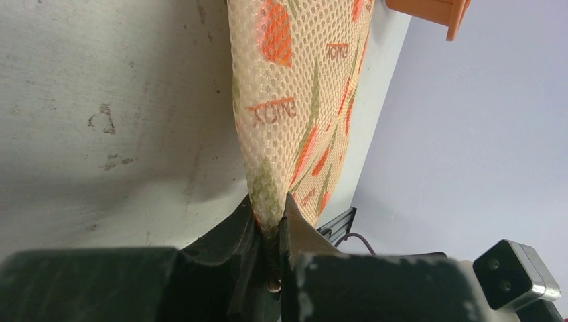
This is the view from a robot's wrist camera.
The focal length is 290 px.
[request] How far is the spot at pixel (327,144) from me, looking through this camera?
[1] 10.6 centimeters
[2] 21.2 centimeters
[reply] [2]
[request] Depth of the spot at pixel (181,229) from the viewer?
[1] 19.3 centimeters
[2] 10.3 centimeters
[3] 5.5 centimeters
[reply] [1]
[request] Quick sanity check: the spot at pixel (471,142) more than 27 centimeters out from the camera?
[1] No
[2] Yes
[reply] [2]
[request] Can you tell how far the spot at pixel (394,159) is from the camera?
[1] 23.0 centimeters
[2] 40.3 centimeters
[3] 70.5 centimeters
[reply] [3]
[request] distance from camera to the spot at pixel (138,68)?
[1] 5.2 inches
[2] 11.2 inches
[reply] [1]
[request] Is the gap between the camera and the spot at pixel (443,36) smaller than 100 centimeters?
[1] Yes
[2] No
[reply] [1]
